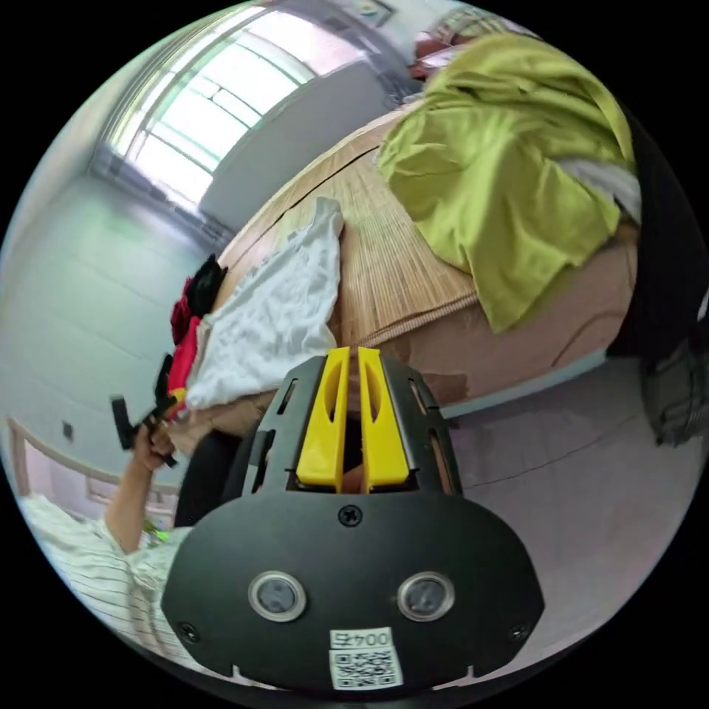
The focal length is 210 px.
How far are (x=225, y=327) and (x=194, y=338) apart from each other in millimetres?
372

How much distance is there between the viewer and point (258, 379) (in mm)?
420

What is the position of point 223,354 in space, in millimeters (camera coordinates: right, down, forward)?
(-407, -21, 565)

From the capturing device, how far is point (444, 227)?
0.223 meters

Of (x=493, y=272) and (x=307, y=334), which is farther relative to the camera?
(x=307, y=334)

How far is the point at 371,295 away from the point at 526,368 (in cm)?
27.5

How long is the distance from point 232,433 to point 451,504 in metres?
0.686

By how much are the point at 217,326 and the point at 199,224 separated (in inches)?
111.43

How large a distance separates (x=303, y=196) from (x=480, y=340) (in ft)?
3.531

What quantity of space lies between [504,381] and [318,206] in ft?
1.819

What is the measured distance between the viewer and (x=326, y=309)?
0.337m

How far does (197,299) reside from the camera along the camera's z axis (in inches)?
39.59

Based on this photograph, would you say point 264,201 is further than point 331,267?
Yes

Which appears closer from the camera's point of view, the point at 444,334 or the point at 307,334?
the point at 444,334

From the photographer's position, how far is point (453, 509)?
0.148ft

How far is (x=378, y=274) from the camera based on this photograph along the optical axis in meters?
0.313

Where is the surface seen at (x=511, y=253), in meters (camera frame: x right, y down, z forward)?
(0.158, -0.110, 0.159)

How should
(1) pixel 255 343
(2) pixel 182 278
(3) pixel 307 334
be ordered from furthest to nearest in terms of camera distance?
(2) pixel 182 278 > (1) pixel 255 343 > (3) pixel 307 334

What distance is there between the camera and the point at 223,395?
470mm

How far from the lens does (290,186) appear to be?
49.59 inches

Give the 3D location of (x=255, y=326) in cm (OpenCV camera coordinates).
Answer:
(-26.4, -9.4, 50.9)

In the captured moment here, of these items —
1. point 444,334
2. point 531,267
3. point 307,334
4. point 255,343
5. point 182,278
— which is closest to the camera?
point 531,267

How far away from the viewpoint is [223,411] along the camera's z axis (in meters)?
0.502
